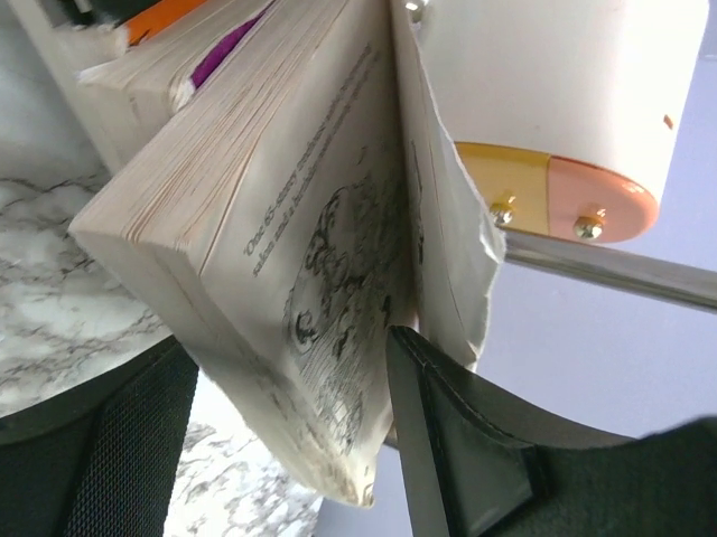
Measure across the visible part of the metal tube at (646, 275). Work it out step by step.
True span ≈ 2.4 cm
Edge pixels: (642, 296), (650, 259)
Apparent span = √((650 - 642)² + (296 - 259)²) = 38 px
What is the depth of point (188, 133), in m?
0.104
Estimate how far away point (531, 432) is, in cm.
6.9
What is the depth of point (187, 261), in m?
0.087
